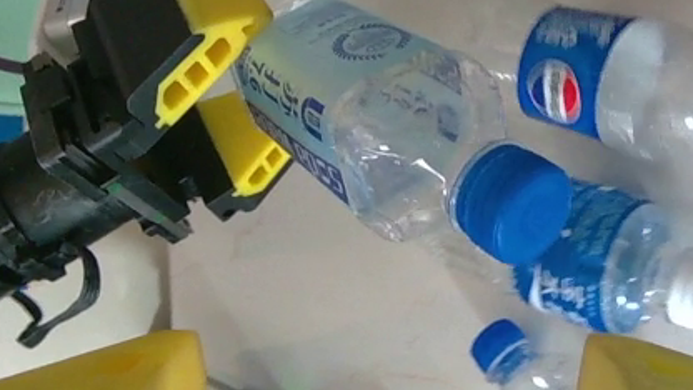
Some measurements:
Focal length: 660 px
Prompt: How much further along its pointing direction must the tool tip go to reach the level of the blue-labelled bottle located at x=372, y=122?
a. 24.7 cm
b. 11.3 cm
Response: b

